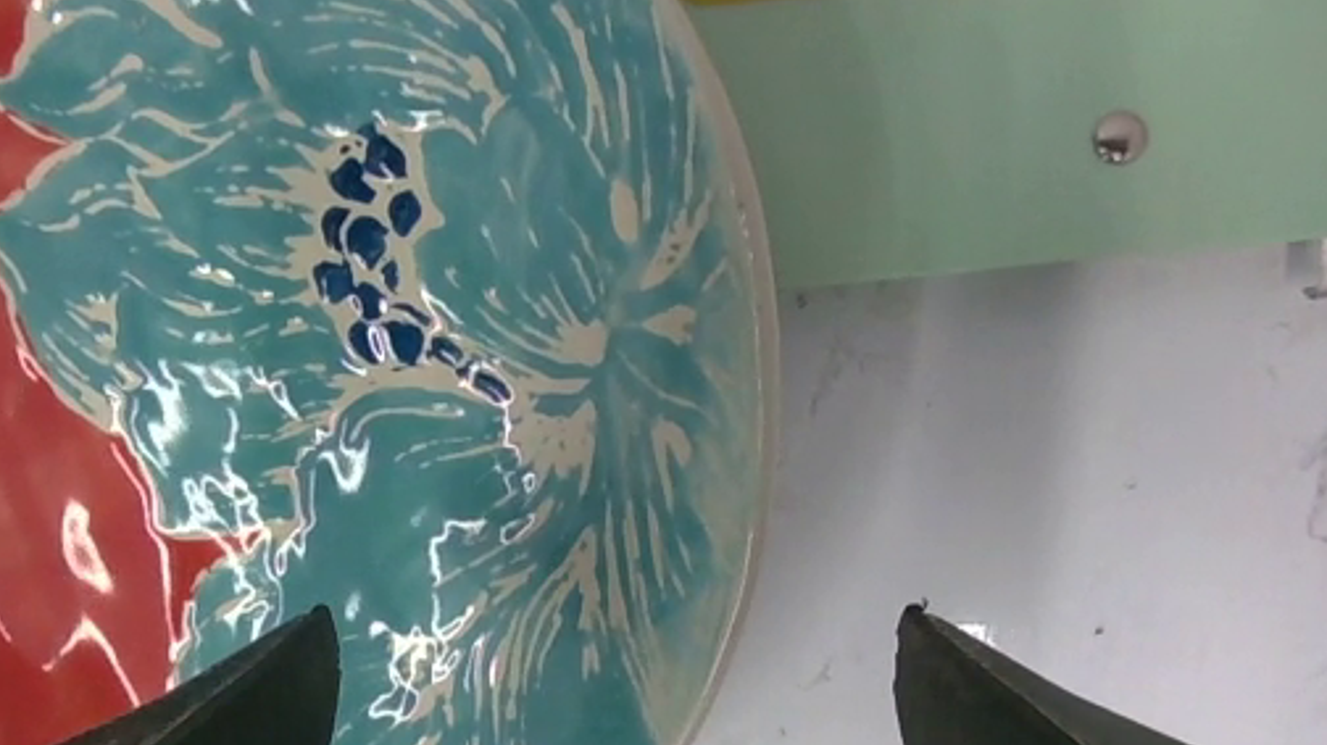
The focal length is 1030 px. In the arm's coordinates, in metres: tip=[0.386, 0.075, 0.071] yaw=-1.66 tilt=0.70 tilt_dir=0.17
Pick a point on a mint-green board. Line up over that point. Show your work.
Mint-green board: pixel (914, 114)
Where the gripper would land: (627, 621)
Error right in the image ~ 0.041 m
Error up in the image ~ 0.078 m
Image right, in the arm's axes = (cos(yaw), sin(yaw)) = (cos(-1.66), sin(-1.66)) = (-0.089, -0.996)
Image up, in the arm's axes = (-sin(yaw), cos(yaw)) = (0.996, -0.089)
Move = error right * image right + error up * image up = 0.041 * (-0.089, -0.996) + 0.078 * (0.996, -0.089) = (0.074, -0.048) m
Target = tip + move = (0.386, 0.075) + (0.074, -0.048) = (0.460, 0.027) m
Distance to move = sqrt(0.074**2 + (-0.048)**2) = 0.088 m
Lined up before the move (within 0.02 m)? 0.088 >= 0.02, so no
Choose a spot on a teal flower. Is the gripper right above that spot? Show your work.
Teal flower: pixel (377, 238)
Where the gripper would land: (627, 621)
Error right in the image ~ -0.042 m
Error up in the image ~ 0.058 m
Image right, in the arm's axes = (cos(yaw), sin(yaw)) = (cos(-1.66), sin(-1.66)) = (-0.089, -0.996)
Image up, in the arm's axes = (-sin(yaw), cos(yaw)) = (0.996, -0.089)
Move = error right * image right + error up * image up = -0.042 * (-0.089, -0.996) + 0.058 * (0.996, -0.089) = (0.062, 0.037) m
Target = tip + move = (0.386, 0.075) + (0.062, 0.037) = (0.448, 0.112) m
Distance to move = sqrt(0.062**2 + 0.037**2) = 0.072 m
Lined up (within 0.02 m)? 0.072 >= 0.02, so no
